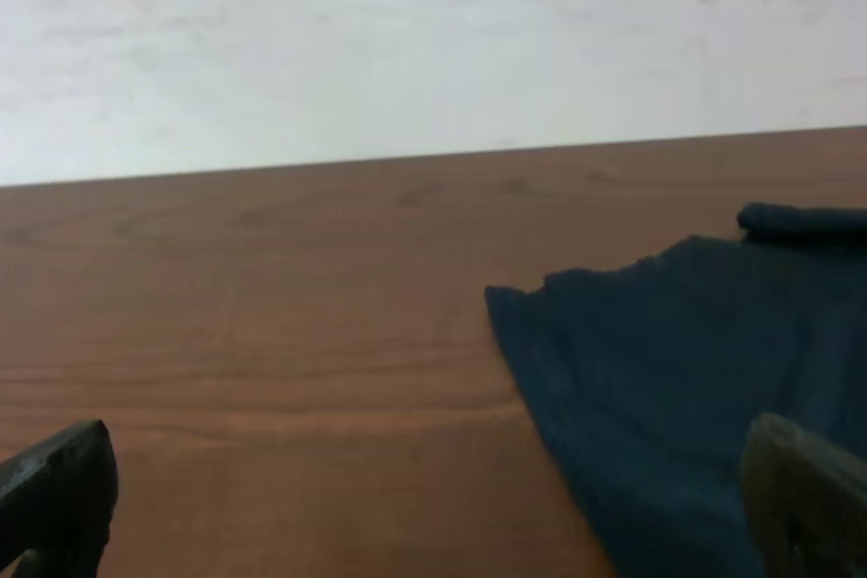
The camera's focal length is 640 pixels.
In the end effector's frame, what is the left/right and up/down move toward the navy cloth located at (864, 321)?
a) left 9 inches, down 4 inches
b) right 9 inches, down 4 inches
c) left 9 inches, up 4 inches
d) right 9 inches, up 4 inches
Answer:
b
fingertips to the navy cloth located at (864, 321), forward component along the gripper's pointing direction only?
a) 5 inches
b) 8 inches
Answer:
b
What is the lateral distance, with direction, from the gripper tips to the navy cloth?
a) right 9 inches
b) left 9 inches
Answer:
a
